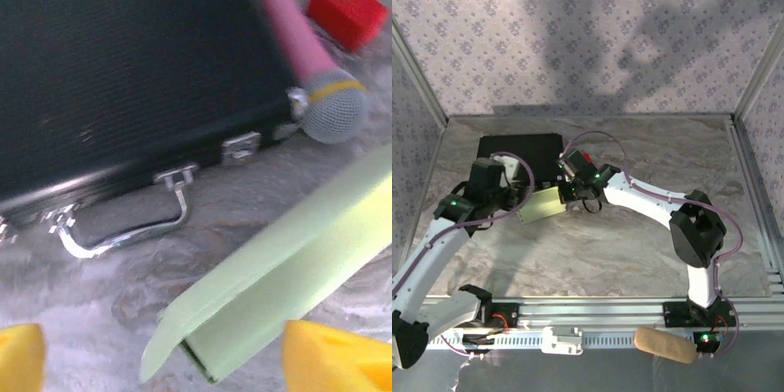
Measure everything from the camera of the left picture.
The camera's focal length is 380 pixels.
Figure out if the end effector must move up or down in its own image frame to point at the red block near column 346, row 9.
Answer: Up
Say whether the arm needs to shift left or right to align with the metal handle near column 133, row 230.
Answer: Left
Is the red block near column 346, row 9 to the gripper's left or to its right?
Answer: Right
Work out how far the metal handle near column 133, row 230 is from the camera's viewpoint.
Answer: About 30.0 cm
